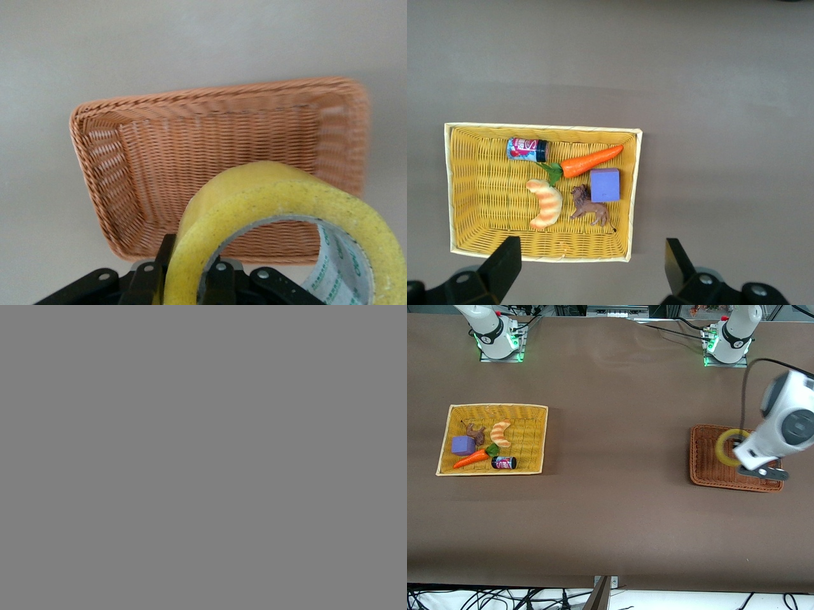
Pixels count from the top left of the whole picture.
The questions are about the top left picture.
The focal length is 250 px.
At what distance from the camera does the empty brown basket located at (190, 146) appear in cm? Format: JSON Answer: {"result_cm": 35.2}
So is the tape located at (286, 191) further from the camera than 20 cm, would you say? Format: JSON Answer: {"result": false}
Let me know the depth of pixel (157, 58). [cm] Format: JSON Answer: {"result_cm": 31.8}
